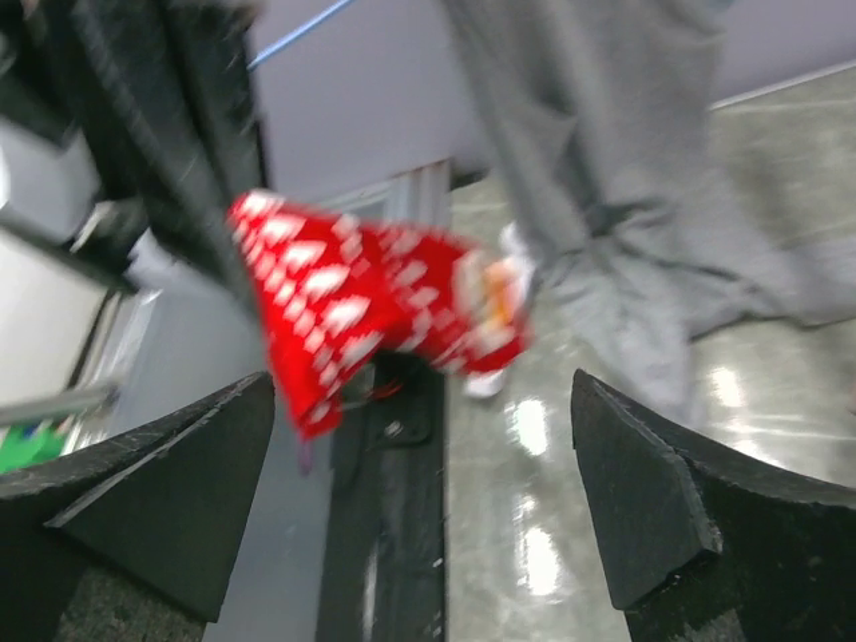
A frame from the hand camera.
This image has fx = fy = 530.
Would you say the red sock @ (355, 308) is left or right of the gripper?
Left

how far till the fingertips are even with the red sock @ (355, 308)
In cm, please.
3.8 cm

